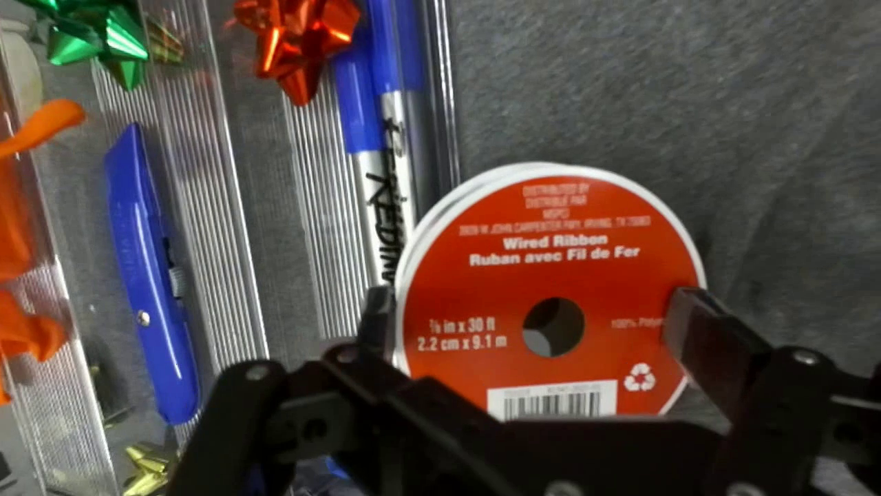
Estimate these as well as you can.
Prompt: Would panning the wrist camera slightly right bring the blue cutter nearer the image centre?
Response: no

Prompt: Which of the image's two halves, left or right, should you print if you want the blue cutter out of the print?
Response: right

